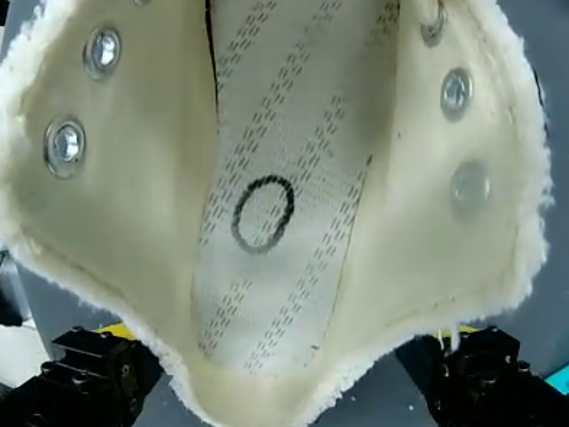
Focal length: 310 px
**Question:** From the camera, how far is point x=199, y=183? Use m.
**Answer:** 0.114 m

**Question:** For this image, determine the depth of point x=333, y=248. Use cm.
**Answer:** 12.7 cm

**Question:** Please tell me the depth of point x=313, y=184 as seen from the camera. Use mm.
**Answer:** 122 mm

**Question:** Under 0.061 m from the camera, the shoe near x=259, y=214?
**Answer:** nope

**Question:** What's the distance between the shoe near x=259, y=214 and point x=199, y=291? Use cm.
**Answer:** 4.4 cm

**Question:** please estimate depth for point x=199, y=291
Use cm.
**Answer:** 12.9 cm

